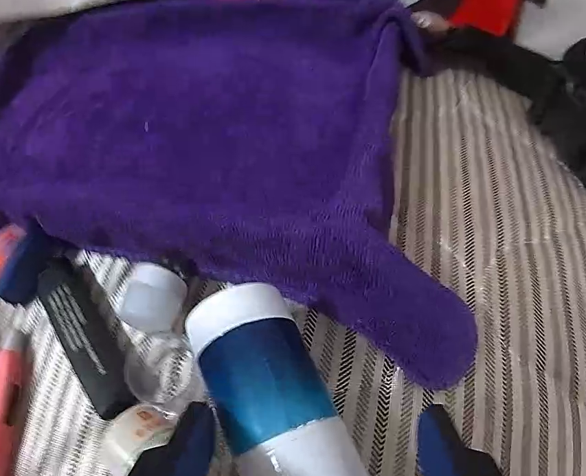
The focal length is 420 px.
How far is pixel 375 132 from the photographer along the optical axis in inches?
6.89

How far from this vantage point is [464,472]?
0.074m

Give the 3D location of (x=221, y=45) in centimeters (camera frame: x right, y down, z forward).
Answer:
(-5.3, -14.3, 28.6)

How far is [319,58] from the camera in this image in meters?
0.264

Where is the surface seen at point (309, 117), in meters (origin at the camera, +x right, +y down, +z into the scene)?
(0.009, -0.068, 0.230)

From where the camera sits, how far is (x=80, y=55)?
30.5cm

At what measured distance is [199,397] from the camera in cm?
14.5

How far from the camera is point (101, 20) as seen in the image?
0.975ft

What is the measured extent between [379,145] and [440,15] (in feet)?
0.570

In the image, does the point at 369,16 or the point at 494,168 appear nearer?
the point at 494,168

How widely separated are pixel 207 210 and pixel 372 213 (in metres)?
0.058

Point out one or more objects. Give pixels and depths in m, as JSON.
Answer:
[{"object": "purple towel", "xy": [170, 139], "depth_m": 0.227}]

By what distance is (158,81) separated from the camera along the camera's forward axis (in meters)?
0.267

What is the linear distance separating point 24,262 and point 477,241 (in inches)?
8.25

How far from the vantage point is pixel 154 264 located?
6.75 inches

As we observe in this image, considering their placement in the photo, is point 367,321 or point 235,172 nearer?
point 367,321

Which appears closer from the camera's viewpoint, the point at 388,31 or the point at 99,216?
the point at 99,216

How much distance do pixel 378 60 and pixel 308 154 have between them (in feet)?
0.227
